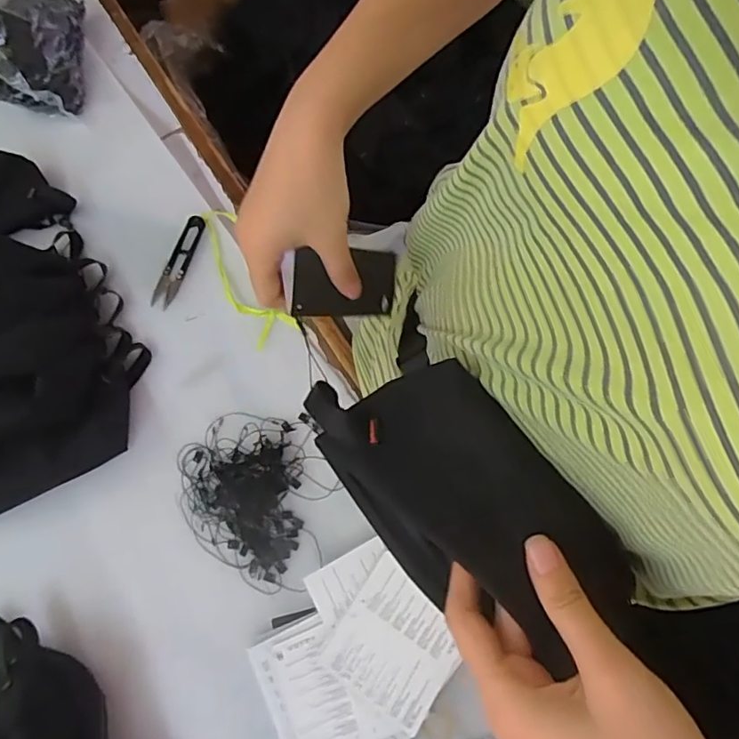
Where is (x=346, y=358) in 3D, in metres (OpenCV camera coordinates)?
(-0.024, -0.012, 0.566)

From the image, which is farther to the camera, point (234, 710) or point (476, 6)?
point (234, 710)

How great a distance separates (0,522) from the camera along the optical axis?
0.513 meters

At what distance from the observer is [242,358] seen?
0.558 metres

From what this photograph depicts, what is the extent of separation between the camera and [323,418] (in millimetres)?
301

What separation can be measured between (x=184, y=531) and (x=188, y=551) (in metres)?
0.018

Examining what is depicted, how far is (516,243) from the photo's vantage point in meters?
0.247

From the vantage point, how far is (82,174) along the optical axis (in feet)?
1.950

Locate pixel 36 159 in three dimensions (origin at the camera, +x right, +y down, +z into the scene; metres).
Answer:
(-0.370, -0.233, 0.601)

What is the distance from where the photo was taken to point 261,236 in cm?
32.7

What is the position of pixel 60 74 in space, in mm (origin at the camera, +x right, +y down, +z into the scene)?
(-348, -332, 600)

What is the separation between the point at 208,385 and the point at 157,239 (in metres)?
0.167

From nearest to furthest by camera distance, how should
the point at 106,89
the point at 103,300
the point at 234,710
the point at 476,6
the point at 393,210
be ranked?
the point at 476,6, the point at 234,710, the point at 103,300, the point at 106,89, the point at 393,210

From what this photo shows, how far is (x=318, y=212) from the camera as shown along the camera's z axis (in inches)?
13.08

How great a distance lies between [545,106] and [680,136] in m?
0.047

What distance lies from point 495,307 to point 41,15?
2.124 feet

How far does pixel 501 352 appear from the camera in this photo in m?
0.265

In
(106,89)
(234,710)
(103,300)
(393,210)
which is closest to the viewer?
(234,710)

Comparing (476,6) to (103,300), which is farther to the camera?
(103,300)

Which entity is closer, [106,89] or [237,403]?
[237,403]

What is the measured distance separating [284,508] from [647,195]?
42.2 centimetres

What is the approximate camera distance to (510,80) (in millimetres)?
208

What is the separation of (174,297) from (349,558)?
301mm
